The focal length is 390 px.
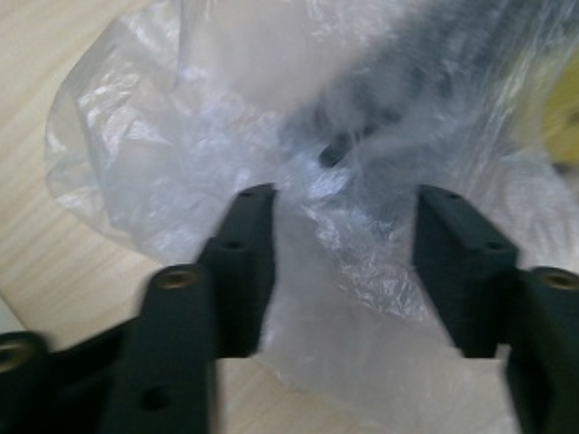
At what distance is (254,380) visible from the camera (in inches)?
6.12

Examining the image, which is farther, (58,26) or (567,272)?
(58,26)

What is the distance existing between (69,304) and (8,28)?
0.491 ft

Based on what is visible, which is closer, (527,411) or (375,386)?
(527,411)

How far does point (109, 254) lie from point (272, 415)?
0.313ft

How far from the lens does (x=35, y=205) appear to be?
0.599 feet

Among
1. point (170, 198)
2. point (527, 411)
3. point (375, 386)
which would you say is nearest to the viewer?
point (527, 411)

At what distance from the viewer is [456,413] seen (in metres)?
0.147

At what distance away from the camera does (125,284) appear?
0.557 ft

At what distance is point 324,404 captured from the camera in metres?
0.151

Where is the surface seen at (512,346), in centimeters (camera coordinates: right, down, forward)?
(4.3, 2.5, 7.2)

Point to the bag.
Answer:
(207,109)

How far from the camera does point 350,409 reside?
15.0 cm

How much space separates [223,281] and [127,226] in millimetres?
111

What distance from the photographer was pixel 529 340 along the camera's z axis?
6.6 centimetres

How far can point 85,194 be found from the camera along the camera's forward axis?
179 millimetres

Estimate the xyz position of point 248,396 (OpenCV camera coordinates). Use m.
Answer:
(-0.016, 0.070, 0.154)

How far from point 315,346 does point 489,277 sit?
0.314 feet
